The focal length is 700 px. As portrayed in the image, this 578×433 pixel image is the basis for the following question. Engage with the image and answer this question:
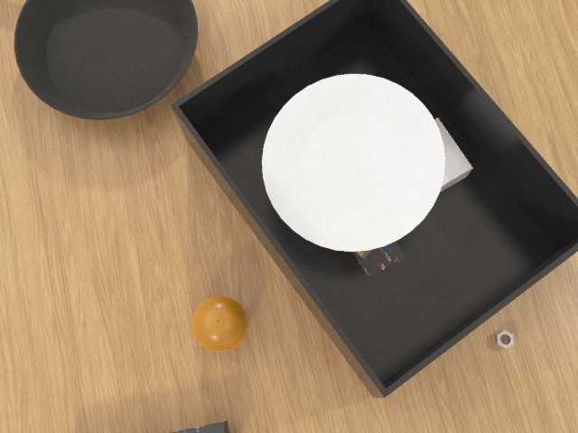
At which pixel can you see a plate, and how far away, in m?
(353,162), 0.805 m

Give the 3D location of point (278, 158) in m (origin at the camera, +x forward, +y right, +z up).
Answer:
(0.808, -0.012, 0.067)

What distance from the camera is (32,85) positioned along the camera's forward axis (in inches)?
35.23

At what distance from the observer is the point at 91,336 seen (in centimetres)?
85.5

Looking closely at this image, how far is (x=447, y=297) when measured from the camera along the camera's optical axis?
85.5cm

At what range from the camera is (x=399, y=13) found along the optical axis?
33.35 inches

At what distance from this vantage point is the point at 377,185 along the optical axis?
798 mm

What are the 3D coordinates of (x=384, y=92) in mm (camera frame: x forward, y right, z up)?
(805, 110, 143)

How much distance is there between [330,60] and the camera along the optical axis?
0.94 metres

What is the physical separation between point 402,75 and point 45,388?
601 mm

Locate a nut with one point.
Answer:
(508, 336)

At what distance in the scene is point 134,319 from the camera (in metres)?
0.86

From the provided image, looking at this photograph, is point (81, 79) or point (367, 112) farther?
point (81, 79)

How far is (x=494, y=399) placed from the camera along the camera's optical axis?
32.58 inches

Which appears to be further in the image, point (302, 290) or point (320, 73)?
point (320, 73)

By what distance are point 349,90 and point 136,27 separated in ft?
1.09

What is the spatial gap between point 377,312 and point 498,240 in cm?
17.8

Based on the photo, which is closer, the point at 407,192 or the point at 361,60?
the point at 407,192

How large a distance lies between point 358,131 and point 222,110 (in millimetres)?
184
